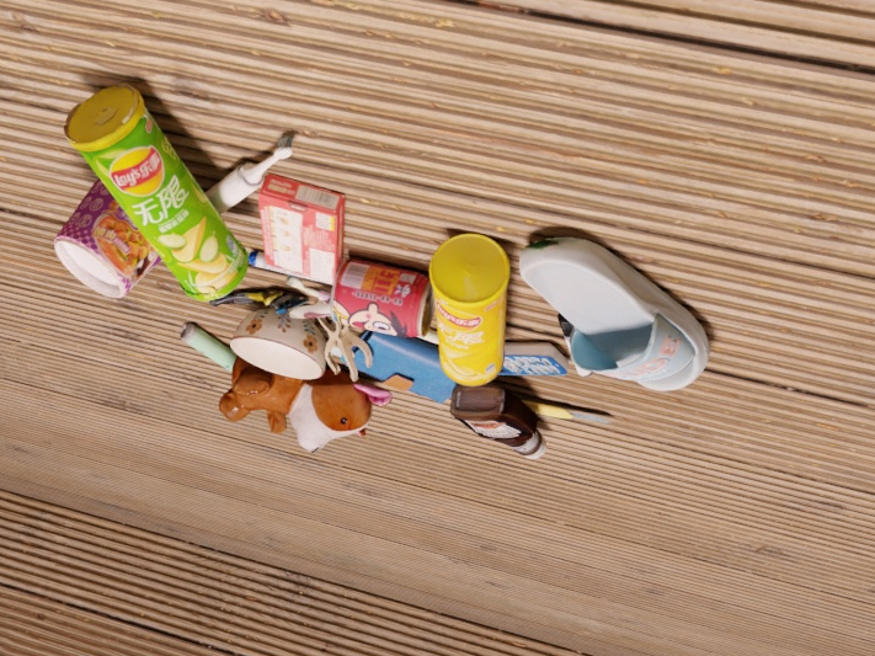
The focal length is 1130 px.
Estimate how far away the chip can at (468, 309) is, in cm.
109.0
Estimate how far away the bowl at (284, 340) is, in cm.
130.6
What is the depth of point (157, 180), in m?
0.97
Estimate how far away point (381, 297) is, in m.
1.08
